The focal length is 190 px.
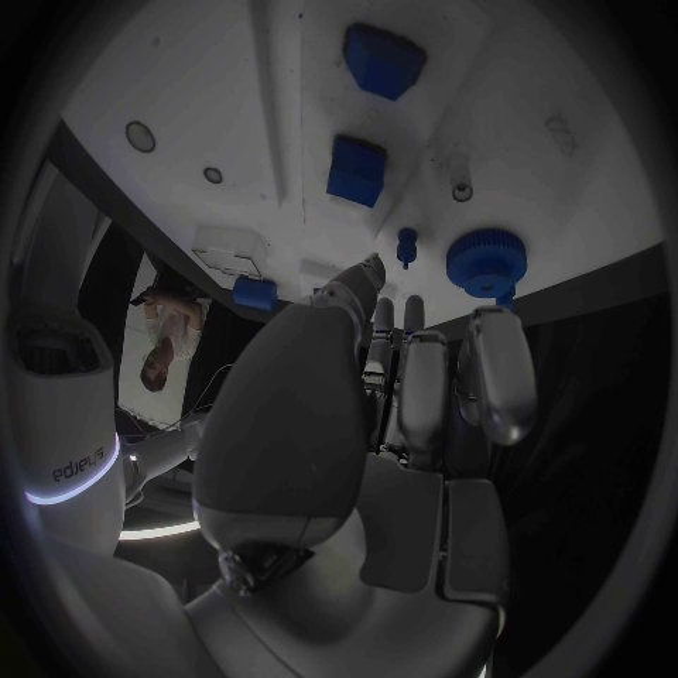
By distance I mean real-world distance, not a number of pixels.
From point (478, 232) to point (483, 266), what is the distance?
0.063 feet

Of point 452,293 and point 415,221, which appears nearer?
point 415,221

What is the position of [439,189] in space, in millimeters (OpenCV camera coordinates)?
(53, -65, 83)

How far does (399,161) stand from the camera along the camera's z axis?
0.068 metres

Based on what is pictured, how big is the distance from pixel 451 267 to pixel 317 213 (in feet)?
0.328

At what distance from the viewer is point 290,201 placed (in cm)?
11.4

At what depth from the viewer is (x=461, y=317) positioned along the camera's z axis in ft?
0.779

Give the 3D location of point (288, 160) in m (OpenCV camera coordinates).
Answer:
(-0.029, -0.078, 0.084)

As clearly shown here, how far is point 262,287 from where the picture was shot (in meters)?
0.244

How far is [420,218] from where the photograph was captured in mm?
107

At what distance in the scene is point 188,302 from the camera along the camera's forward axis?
3.176 ft

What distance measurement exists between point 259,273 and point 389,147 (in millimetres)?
157

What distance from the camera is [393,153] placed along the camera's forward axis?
0.213 ft

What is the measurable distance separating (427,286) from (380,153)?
0.139m

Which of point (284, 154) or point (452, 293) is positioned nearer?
point (284, 154)

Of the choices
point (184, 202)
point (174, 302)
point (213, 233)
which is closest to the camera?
point (184, 202)

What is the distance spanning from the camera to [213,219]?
13.5cm

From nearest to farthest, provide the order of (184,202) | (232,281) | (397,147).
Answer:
(397,147) < (184,202) < (232,281)

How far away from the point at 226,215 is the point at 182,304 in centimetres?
119.9

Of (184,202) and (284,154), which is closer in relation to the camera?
(284,154)

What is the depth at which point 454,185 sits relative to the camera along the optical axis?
0.212ft

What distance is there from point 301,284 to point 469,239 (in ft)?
0.555

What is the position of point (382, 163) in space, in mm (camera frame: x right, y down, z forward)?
(17, -59, 66)
